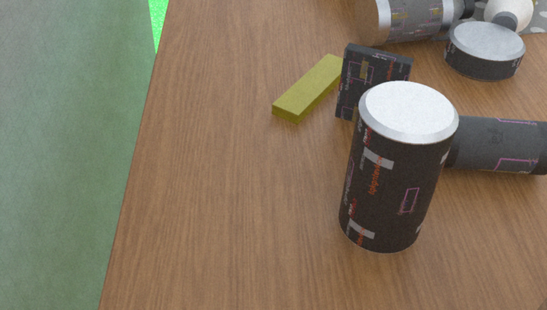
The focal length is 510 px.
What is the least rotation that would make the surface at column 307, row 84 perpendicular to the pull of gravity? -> 0°.
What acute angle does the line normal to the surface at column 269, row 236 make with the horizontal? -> 90°.
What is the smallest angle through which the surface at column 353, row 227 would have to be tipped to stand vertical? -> 0°.
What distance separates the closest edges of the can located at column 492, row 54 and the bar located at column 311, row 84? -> 116 mm.
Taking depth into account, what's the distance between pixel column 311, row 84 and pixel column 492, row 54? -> 203 mm.
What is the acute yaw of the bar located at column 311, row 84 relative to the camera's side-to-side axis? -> 57°.
